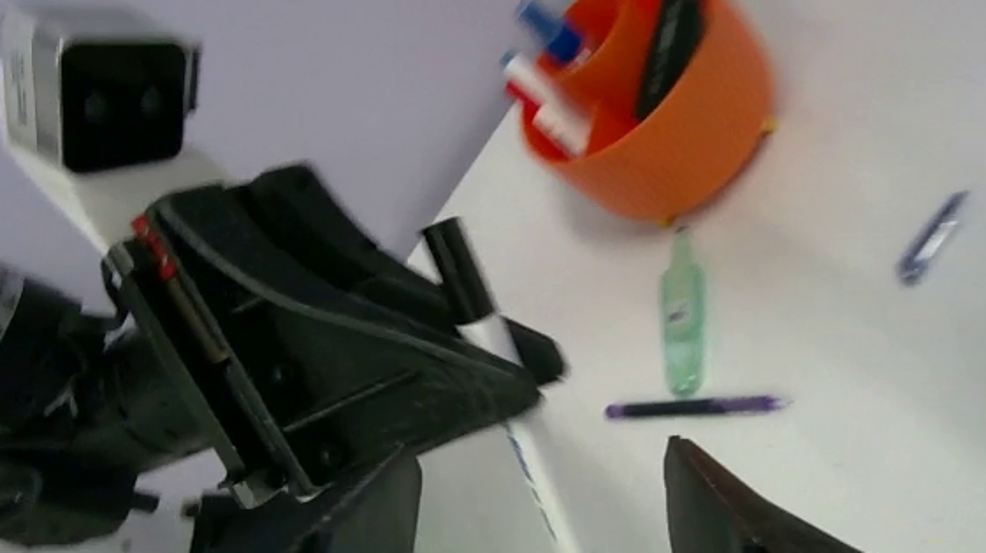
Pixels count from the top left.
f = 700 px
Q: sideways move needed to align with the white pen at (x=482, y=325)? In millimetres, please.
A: left: 18 mm
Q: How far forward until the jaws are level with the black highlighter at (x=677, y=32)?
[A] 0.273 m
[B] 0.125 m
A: [A] 0.273 m
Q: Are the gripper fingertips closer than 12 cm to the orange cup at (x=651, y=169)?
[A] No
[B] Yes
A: [A] No
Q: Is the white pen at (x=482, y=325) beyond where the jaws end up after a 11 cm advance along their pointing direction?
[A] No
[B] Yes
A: [A] No
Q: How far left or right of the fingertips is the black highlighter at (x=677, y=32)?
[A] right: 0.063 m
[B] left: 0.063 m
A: [A] right: 0.063 m
